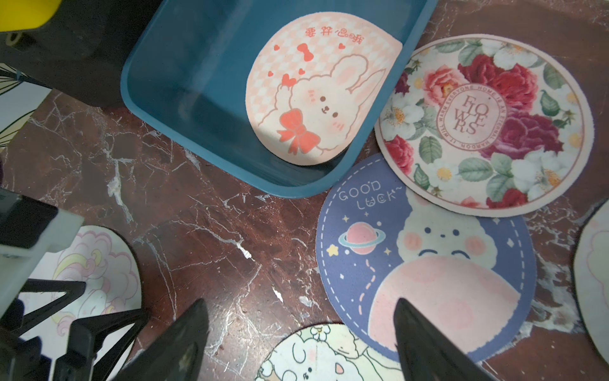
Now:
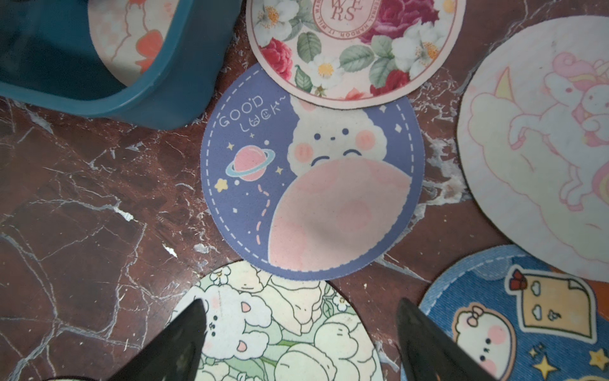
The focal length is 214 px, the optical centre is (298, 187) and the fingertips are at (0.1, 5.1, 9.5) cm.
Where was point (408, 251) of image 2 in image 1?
[509, 366]
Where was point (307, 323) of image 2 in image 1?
out of view
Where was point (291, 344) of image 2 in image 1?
out of view
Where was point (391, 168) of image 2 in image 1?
[499, 279]
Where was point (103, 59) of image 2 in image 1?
[252, 123]
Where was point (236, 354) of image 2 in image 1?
out of view
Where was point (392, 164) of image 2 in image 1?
[500, 276]
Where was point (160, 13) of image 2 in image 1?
[304, 96]
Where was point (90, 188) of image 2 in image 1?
[220, 221]
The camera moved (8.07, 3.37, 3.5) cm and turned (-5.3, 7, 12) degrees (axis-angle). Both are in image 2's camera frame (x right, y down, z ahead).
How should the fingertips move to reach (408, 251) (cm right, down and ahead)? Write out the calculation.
Match in image 1: (509, 366)
Lens distortion: small
Without the rotation = (509, 366) rotated by (5.3, -7, -12) degrees = (478, 282)
Parallax in x = 478 − 408 = 70 px
Pixels from centre = 478 − 298 = 180 px
Depth = (focal length × move right − pixels from centre × move ahead) ÷ parallax = (214 × 8.07 − 180 × 3.5) ÷ 70 = (1726.98 − 630) ÷ 70 = 1096.98 ÷ 70 = 15.7 cm
Right of the camera ≈ 8.1 cm
Down from the camera ≈ 4.4 cm
Offset = (right, down, depth) − fingertips = (8.1, 4.4, 15.7) − (0.1, 5.1, 9.5) = (8.0, -0.7, 6.2) cm
Between the fingers? no
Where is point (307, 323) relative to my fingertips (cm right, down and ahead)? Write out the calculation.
Match in image 1: out of view, so can't triangulate
Estimated depth ≈ 16.2 cm
Right of the camera ≈ 0.7 cm
Down from the camera ≈ 9.6 cm
Offset = (right, down, depth) − fingertips = (0.7, 9.6, 16.2) − (0.1, 5.1, 9.5) = (0.6, 4.5, 6.7) cm
Between the fingers? no
